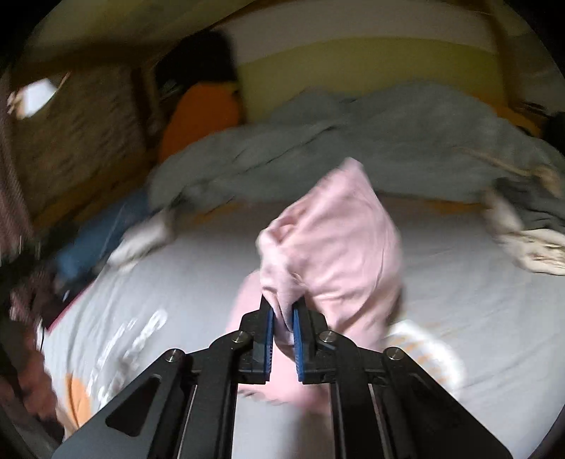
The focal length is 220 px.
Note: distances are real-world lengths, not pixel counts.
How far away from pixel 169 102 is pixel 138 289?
1084 millimetres

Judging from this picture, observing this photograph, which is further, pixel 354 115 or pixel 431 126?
pixel 354 115

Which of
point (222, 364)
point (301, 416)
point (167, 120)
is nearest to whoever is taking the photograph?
point (222, 364)

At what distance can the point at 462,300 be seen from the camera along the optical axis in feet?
0.578

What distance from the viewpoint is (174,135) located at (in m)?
0.841

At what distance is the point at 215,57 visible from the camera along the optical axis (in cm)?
74.5

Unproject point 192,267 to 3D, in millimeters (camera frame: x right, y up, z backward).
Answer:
(-161, -53, -366)

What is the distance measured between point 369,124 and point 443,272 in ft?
1.876

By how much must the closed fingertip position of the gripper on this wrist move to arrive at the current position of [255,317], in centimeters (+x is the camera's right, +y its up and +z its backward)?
(-1.3, 0.1, 3.7)

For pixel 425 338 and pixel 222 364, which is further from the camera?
pixel 425 338

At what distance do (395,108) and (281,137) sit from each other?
0.423 m

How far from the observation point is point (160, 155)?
2.935 feet

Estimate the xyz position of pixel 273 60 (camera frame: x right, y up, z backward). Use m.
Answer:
(-0.038, 0.839, -0.769)

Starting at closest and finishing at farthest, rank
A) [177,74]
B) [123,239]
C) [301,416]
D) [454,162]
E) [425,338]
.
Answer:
1. [301,416]
2. [425,338]
3. [454,162]
4. [123,239]
5. [177,74]

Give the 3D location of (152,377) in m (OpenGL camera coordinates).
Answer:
(-0.042, -0.046, -0.051)

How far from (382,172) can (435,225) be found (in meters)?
0.177

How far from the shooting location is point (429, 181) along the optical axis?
0.370m

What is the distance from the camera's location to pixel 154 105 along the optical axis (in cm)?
95.0

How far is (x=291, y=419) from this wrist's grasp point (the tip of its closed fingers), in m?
0.112

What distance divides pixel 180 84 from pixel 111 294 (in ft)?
3.534

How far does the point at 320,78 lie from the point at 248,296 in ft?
3.172

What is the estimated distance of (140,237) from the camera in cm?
43.3

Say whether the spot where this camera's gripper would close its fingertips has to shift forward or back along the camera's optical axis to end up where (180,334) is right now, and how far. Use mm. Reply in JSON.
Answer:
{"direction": "forward", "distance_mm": 109}

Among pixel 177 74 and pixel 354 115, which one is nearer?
pixel 354 115

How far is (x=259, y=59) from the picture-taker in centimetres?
77.5

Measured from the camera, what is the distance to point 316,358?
0.069 m

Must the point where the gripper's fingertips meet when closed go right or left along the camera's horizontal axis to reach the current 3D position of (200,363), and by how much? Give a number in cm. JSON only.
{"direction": "left", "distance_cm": 3.1}
